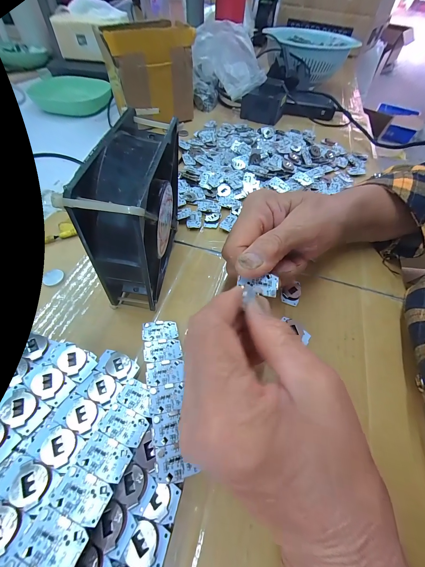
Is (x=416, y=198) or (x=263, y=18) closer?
(x=416, y=198)

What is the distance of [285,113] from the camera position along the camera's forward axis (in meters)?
0.495

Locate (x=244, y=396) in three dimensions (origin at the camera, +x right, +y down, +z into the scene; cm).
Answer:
(1.2, 4.3, 8.5)

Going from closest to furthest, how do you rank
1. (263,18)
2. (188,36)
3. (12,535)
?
(12,535) → (188,36) → (263,18)

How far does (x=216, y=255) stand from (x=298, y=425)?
19.1 centimetres

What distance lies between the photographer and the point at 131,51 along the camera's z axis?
0.327 meters

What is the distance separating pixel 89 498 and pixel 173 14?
1.254 metres

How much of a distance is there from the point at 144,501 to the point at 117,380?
0.072m

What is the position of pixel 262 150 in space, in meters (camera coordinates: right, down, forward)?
(0.077, -0.205, 0.348)

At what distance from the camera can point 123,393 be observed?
16.0 cm

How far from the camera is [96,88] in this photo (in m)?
0.465

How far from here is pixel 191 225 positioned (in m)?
0.274

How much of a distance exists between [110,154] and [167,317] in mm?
133

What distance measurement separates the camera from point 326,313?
0.720ft

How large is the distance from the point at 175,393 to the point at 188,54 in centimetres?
49.2

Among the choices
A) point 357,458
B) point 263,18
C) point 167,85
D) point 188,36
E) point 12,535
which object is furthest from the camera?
point 263,18

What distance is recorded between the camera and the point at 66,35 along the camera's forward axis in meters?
0.465

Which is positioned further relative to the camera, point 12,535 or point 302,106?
point 302,106

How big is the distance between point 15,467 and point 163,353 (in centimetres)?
10.1

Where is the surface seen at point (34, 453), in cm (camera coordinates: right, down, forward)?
(-10.4, 9.9, 13.2)

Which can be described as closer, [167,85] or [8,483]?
[8,483]

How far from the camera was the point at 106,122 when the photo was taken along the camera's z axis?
0.434 m

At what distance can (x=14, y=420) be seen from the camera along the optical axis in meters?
0.134
